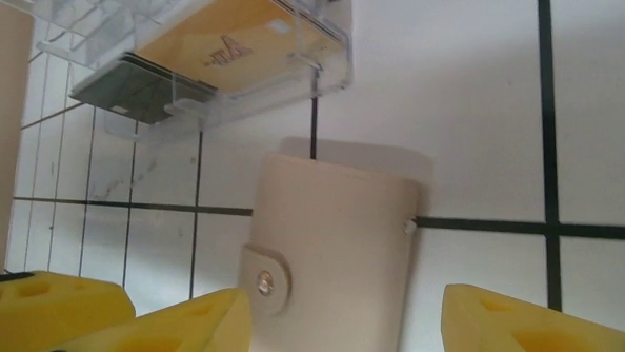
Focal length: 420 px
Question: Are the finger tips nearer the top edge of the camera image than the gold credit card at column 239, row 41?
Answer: No.

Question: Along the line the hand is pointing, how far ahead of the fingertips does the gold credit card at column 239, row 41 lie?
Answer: Roughly 11.5 cm.

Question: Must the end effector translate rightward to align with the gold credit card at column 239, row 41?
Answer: No

